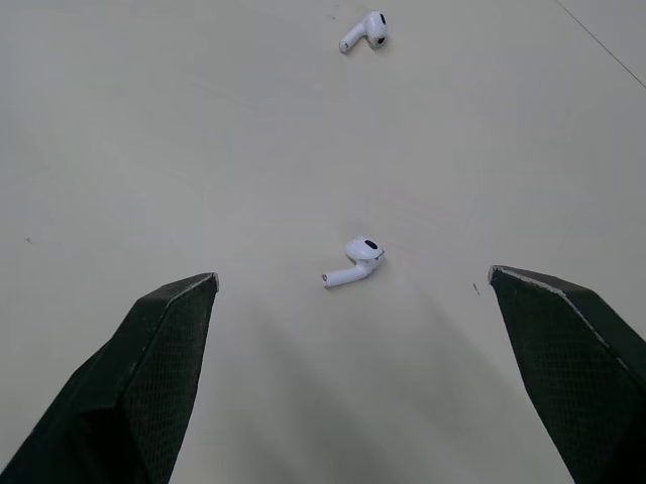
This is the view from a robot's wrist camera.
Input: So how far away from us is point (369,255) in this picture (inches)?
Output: 6.6 inches
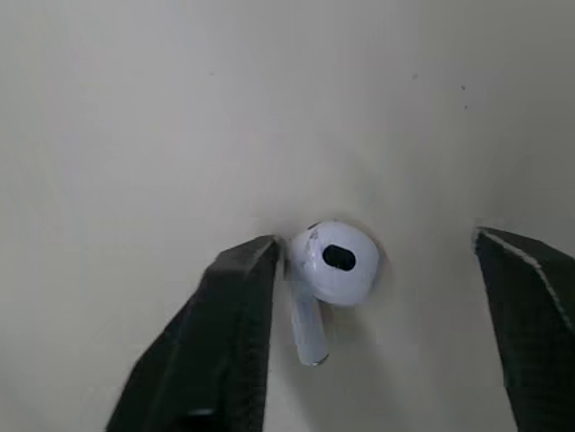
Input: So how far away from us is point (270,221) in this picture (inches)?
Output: 4.5 inches
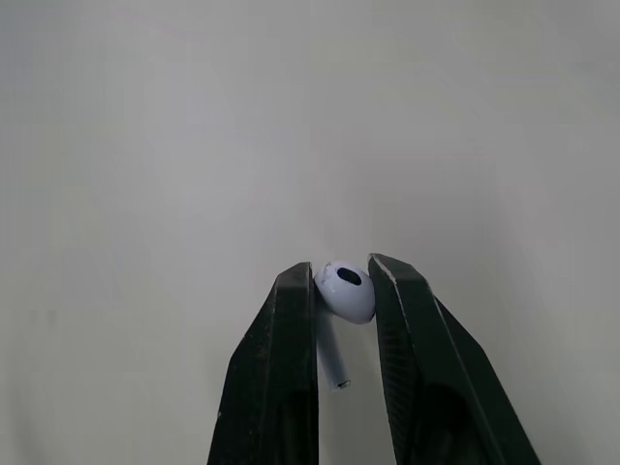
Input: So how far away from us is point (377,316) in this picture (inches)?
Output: 3.4 inches
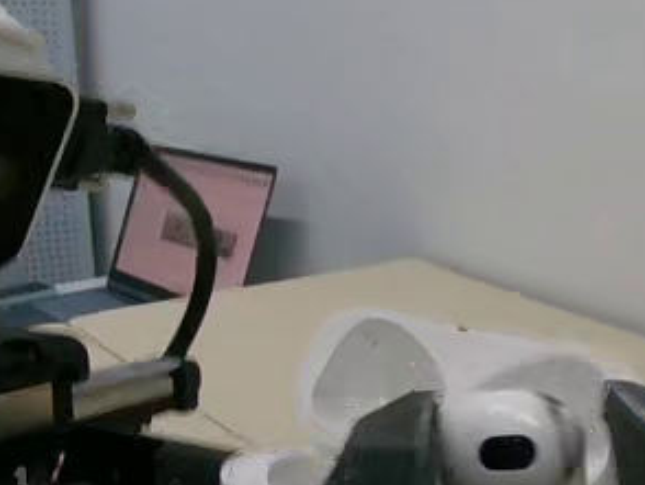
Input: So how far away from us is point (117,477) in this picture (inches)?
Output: 6.3 inches
